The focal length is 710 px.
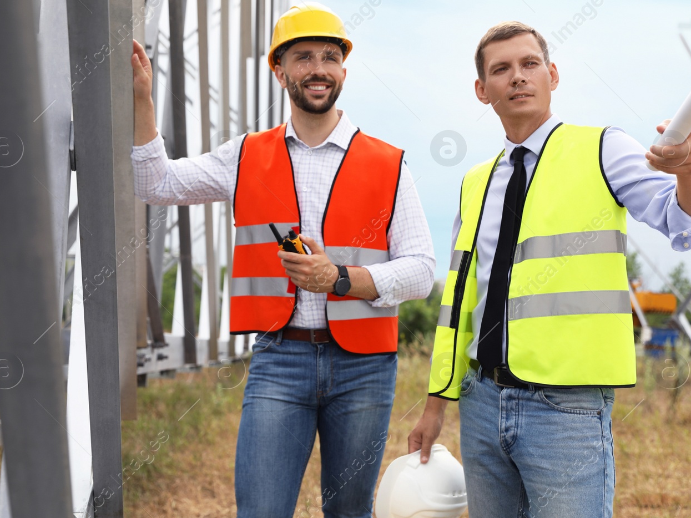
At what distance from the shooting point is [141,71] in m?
2.54

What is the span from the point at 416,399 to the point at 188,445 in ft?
8.99

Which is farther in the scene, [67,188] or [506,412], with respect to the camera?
[506,412]

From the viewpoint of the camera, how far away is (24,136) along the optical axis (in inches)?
29.0

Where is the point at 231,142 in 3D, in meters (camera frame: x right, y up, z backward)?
(-0.49, 0.50, -3.03)

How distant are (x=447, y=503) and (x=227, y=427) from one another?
472 centimetres

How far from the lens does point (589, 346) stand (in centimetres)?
216

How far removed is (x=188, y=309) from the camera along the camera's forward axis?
5.51 m

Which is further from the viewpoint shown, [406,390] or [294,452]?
[406,390]

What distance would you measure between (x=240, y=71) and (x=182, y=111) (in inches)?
65.2

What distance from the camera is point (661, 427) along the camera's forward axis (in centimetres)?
720

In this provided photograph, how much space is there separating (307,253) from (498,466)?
997 millimetres

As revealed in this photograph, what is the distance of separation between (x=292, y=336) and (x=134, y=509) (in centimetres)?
304

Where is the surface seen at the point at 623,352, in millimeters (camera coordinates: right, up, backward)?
(849, -286, -2181)

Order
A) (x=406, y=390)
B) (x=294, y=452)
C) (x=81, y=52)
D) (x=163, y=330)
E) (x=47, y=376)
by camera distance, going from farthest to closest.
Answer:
1. (x=406, y=390)
2. (x=163, y=330)
3. (x=294, y=452)
4. (x=81, y=52)
5. (x=47, y=376)

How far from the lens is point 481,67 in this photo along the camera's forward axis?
8.34ft

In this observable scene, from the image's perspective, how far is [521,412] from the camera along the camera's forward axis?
224 centimetres

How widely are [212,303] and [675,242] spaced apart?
4671mm

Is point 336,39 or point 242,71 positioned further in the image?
point 242,71

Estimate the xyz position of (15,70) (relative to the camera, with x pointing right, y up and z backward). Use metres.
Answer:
(-0.33, 0.19, -0.71)

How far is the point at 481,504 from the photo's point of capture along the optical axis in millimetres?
2440

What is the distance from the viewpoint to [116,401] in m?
2.20

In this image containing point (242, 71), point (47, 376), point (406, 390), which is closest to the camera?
point (47, 376)
